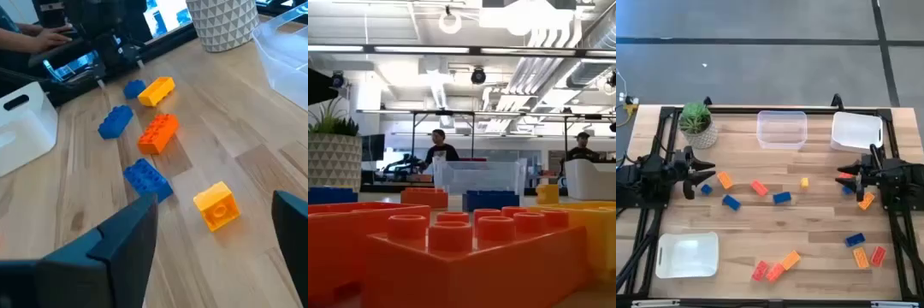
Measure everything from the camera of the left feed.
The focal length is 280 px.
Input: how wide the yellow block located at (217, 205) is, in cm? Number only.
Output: 3.3
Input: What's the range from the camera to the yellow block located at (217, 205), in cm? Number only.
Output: 24.3
